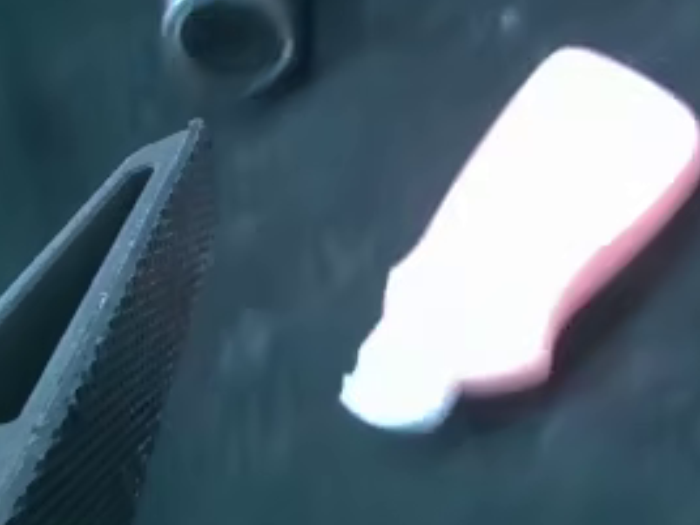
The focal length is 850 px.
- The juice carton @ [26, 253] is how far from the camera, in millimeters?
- no juice carton in this image
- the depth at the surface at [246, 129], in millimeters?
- 322 millimetres
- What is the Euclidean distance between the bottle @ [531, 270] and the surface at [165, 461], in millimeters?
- 139 millimetres
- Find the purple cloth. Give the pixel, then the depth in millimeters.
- not in this picture
